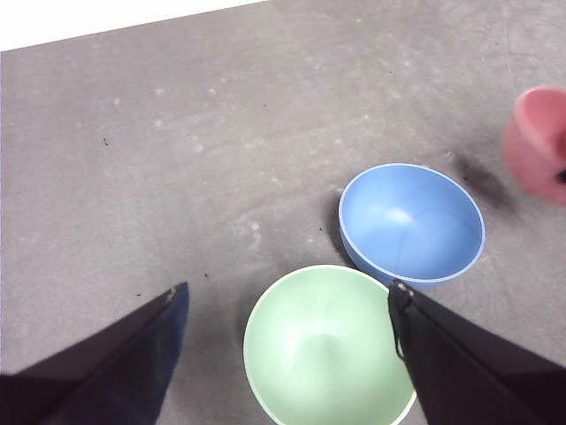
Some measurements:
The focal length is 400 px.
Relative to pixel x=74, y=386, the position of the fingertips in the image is higher.
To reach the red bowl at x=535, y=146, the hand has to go right.
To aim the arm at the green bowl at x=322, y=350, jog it 3.2 centimeters to the right and 19.3 centimeters down.
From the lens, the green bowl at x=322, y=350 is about 39.6 centimeters away.
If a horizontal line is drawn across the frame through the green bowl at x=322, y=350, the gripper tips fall above it.
